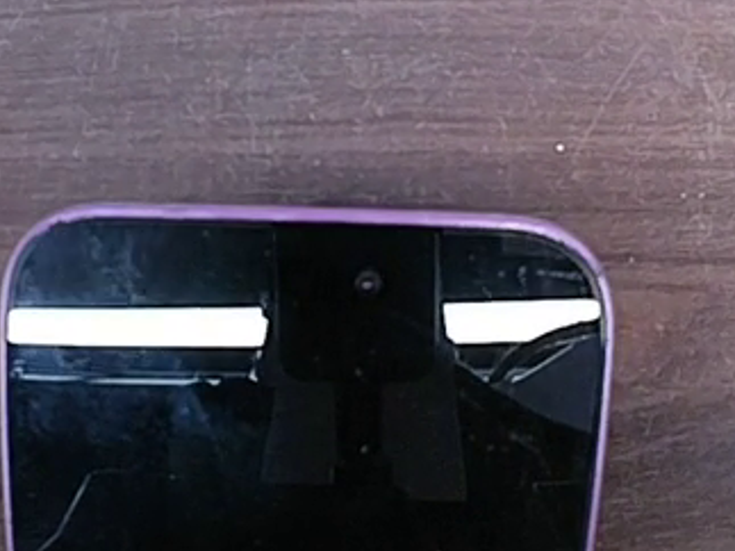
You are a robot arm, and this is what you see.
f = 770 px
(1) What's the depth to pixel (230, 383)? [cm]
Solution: 8.4cm
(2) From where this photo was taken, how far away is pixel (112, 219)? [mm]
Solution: 83mm
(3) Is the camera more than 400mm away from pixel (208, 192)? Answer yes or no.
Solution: No
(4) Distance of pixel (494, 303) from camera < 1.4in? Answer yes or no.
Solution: No
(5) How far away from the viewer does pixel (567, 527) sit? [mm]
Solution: 87mm
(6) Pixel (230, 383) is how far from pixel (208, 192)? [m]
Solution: 0.095m
